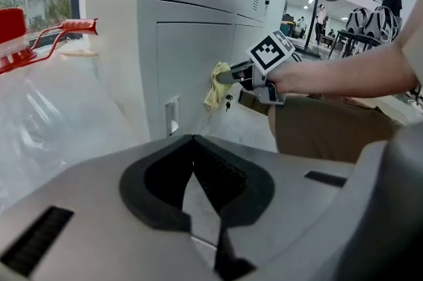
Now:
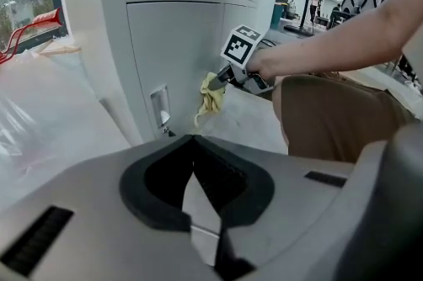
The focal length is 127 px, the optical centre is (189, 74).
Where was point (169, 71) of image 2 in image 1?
[184, 85]
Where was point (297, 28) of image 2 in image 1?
[302, 47]
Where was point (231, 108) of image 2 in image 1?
[234, 123]
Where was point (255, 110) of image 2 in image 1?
[258, 127]
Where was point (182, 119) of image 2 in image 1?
[189, 129]
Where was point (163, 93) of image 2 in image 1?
[176, 104]
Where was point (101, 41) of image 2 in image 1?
[129, 53]
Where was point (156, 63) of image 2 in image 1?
[174, 77]
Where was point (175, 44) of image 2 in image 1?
[191, 60]
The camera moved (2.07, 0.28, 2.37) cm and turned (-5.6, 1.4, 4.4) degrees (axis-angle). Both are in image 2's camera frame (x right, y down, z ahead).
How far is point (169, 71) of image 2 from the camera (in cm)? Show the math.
Same point in image 1: (184, 85)
Lens distortion: small
Without the rotation = (184, 85) rotated by (5.6, -1.4, -4.4) degrees = (181, 73)
Shift in x = 181 − 169 = 12 px
Pixels from centre = 181 − 189 = -8 px
Depth = (focal length × move right − pixels from centre × move ahead) ÷ shift = (127 × 2.07 − (-8) × 2.37) ÷ 12 = (262.89 − (-18.96)) ÷ 12 = 281.85 ÷ 12 = 23.5 cm
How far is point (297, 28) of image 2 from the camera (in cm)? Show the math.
Same point in image 1: (302, 47)
Lens distortion: too large to triangulate
Depth by eye ≈ 117.8 cm
